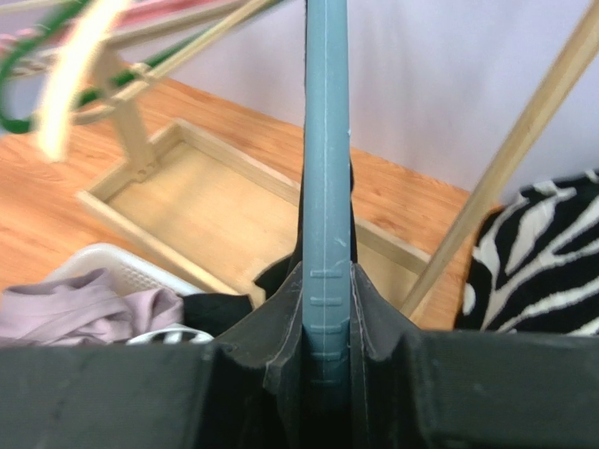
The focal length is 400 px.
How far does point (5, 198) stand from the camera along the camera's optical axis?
2.397 feet

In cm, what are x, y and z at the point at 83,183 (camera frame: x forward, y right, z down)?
(75.4, -39.0, -7.6)

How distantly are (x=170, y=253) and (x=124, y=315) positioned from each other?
0.427ft

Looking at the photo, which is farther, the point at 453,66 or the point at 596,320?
the point at 453,66

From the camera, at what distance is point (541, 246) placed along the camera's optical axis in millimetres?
539

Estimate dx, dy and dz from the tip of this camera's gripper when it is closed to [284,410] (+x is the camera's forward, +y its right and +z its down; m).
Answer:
(-0.082, -0.012, 0.014)

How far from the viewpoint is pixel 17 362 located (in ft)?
0.116

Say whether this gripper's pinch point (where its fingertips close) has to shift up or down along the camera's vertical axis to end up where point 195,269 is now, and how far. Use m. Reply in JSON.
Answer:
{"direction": "down", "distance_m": 0.050}

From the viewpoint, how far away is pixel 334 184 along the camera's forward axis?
0.335ft

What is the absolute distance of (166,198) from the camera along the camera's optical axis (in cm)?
73.5

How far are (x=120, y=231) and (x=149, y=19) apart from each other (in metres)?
0.368

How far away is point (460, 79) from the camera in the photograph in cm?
61.2

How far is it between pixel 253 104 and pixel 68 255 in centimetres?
45.8

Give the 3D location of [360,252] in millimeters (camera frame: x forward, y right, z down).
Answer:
(684, 105, 48)

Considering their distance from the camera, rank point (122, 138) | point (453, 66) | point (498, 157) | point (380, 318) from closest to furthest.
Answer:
point (380, 318), point (498, 157), point (453, 66), point (122, 138)

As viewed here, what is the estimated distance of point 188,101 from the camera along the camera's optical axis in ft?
2.907

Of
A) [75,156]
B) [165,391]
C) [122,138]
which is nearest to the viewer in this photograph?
[165,391]

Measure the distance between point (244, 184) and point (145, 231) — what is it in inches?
7.53

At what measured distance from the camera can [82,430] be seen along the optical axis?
3.1cm

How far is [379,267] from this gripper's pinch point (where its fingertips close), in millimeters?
539

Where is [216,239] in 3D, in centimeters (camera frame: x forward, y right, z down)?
(69.2, -13.8, 2.6)

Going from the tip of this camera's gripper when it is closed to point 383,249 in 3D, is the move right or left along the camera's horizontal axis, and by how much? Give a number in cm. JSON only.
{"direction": "right", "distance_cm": 13.3}

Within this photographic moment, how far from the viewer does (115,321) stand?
506mm

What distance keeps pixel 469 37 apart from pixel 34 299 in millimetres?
654

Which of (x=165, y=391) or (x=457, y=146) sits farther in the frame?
(x=457, y=146)

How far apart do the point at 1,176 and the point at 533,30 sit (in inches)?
35.41

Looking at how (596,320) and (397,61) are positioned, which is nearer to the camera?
(596,320)
